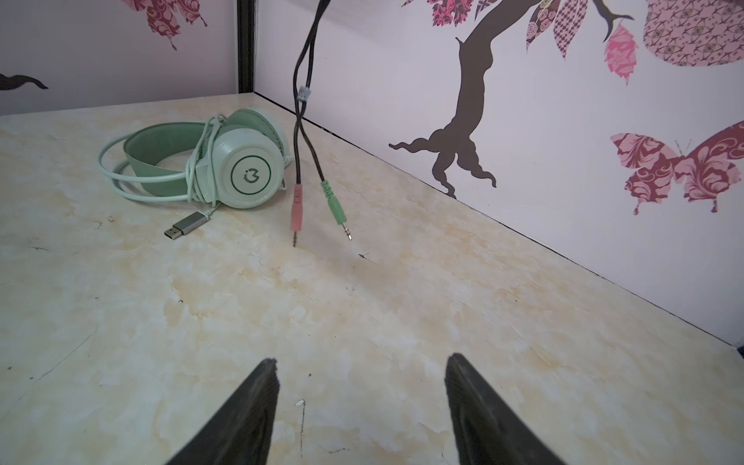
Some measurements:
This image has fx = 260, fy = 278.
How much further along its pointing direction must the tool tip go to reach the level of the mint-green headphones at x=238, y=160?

approx. 10.0in

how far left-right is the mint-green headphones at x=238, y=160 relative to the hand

5.7in to the left

